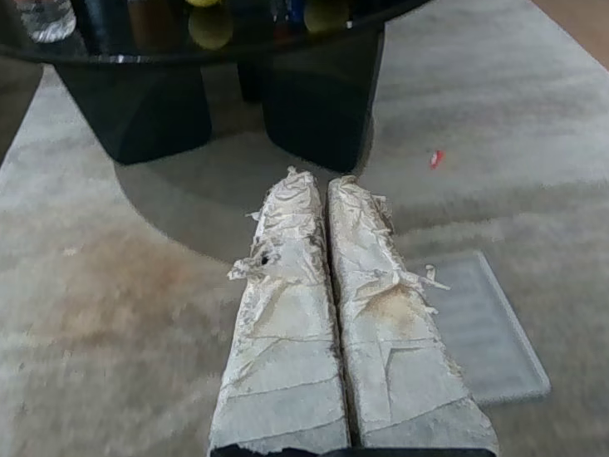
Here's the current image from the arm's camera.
Q: What's the depth of point column 516, row 16 in this frame? A rough figure will do.
A: 5 feet.
Q: Camera-wise, point column 601, row 299 or point column 248, row 104, which is closer?
A: Point column 601, row 299.
Q: How far apart, point to point, are point column 76, row 142 and point column 596, row 179? A rough figure will do.
A: 4 feet.
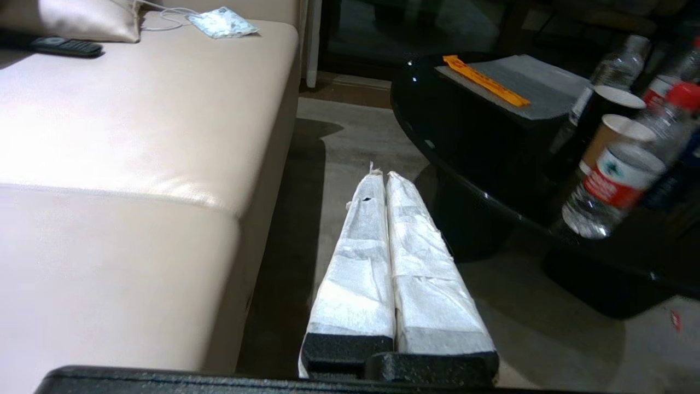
Q: What's the depth of point column 285, row 205 in this frame? A rough figure will do.
A: 4 feet.
Q: Camera-wise, point column 581, row 82 or point column 454, row 30, which is closer?
A: Point column 581, row 82.
Q: How far apart, point to point, are point column 285, row 205 and point column 405, row 24? A rough figure will do.
A: 4 feet.
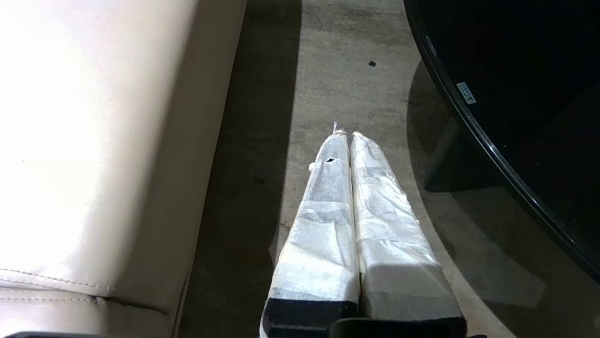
Q: What's the depth of point column 412, row 154 in this frame? A rough figure will do.
A: 3 feet.
Q: Camera-wise, point column 598, row 62 or point column 283, row 113, which is closer?
A: Point column 598, row 62.
Q: How far apart, point to point, are point column 598, row 62 and point column 31, row 300? A rough figure will do.
A: 2 feet.
